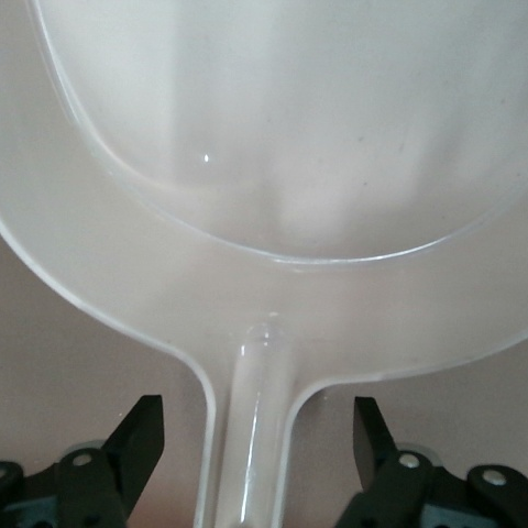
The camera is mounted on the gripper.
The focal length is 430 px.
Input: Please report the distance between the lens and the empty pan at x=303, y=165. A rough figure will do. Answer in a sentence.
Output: Relative to the camera, the empty pan at x=303, y=165 sits at a depth of 17 cm.
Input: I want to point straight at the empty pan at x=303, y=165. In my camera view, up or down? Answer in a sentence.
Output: From the wrist cam's viewpoint, getting the tool on the empty pan at x=303, y=165 means going up.
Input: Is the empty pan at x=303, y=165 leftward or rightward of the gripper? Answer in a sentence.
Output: To center on the empty pan at x=303, y=165, the arm must translate right.
